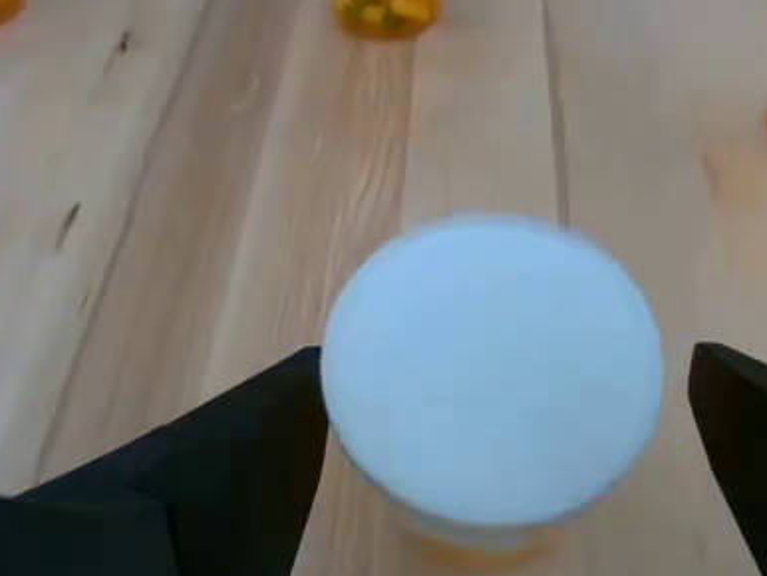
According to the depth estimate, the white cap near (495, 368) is 8.5 cm from the camera.
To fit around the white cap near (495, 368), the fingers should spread 4.5 cm.
